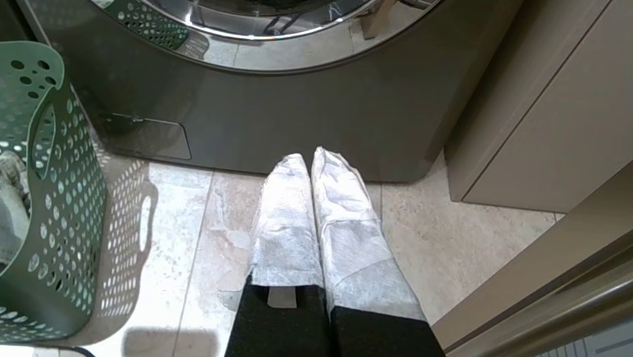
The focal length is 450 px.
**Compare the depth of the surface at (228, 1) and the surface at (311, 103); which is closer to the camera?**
The surface at (228, 1)

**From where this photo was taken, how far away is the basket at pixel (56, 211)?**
56.5cm

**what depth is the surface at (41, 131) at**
55.4cm

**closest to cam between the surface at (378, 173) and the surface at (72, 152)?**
The surface at (72, 152)

